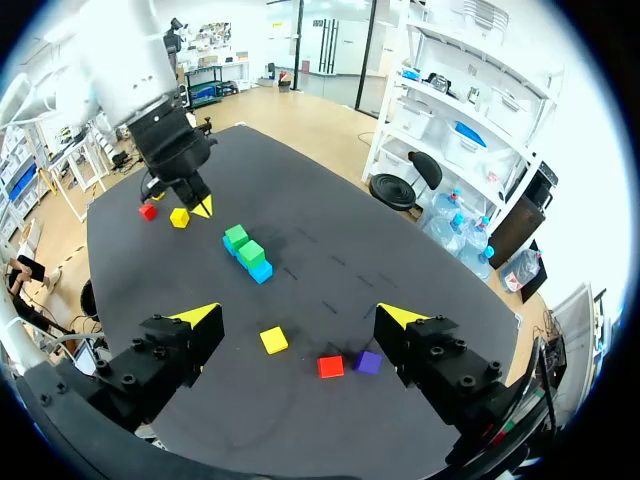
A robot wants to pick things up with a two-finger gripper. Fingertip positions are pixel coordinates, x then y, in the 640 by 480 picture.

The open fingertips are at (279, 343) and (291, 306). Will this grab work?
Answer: No

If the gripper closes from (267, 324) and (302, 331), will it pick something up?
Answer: No

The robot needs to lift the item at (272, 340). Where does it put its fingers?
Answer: [[258, 348], [290, 336]]

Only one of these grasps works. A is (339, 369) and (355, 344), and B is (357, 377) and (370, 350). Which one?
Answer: B

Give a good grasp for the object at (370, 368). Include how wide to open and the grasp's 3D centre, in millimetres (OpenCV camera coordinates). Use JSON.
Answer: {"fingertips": [[349, 359], [380, 368]], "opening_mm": 53, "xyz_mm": [90, 200, 267]}

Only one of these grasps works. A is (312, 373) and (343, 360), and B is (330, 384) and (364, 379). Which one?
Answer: A

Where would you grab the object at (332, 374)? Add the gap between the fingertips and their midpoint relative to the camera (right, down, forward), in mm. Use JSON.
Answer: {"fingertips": [[310, 369], [345, 365]], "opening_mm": 53, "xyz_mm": [33, 198, 262]}

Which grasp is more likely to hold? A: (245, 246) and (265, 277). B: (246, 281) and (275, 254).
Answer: B

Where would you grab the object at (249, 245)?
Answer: [[243, 273], [268, 254]]

